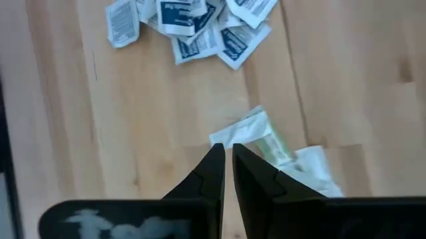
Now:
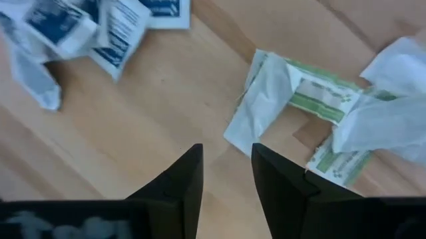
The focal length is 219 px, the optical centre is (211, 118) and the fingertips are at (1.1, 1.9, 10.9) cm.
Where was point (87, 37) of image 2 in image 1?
[183, 34]
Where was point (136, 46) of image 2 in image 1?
[202, 57]
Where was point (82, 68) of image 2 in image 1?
[159, 41]
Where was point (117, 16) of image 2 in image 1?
[205, 36]
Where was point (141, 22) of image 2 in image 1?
[215, 49]
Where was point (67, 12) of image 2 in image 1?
[187, 18]
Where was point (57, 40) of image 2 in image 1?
[166, 22]
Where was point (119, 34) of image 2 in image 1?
[199, 45]
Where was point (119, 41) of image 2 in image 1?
[195, 47]
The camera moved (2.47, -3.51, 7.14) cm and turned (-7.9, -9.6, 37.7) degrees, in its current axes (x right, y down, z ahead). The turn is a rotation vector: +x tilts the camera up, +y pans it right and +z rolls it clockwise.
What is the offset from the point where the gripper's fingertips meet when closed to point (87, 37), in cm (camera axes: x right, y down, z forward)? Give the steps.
Match in image 1: (183, 34)
Lens distortion: small
Without the rotation = (183, 34) rotated by (7.9, 9.6, -37.7) degrees = (160, 27)
Disparity in x = 160 − 87 = 73 px
Pixels from centre = 160 − 211 = -51 px
Depth = (focal length × move right − pixels from centre × move ahead) ÷ disparity = (219 × 2.47 − (-51) × 7.14) ÷ 73 = (540.93 − (-364.14)) ÷ 73 = 905.07 ÷ 73 = 12.4 cm
Right of the camera = (x − centre x) × depth ÷ focal length = (87 − 211) × 12.4 ÷ 219 = -7.0 cm
Down from the camera = (y − centre y) × depth ÷ focal length = (37 − 118) × 12.4 ÷ 219 = -4.6 cm
Offset = (right, down, depth) − fingertips = (-7.0, -4.6, 12.4) − (1.1, 1.9, 10.9) = (-8.1, -6.5, 1.5) cm
Between the fingers? no
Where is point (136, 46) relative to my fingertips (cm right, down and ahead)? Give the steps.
Match in image 1: (202, 57)
Lens distortion: small
Without the rotation = (202, 57) rotated by (7.9, 9.6, -37.7) degrees = (190, 33)
Disparity in x = 190 − 136 = 54 px
Pixels from centre = 190 − 211 = -21 px
Depth = (focal length × move right − pixels from centre × move ahead) ÷ disparity = (219 × 2.47 − (-21) × 7.14) ÷ 54 = (540.93 − (-149.94)) ÷ 54 = 690.87 ÷ 54 = 12.8 cm
Right of the camera = (x − centre x) × depth ÷ focal length = (136 − 211) × 12.8 ÷ 219 = -4.4 cm
Down from the camera = (y − centre y) × depth ÷ focal length = (46 − 118) × 12.8 ÷ 219 = -4.2 cm
Offset = (right, down, depth) − fingertips = (-4.4, -4.2, 12.8) − (1.1, 1.9, 10.9) = (-5.5, -6.1, 1.9) cm
Between the fingers? no
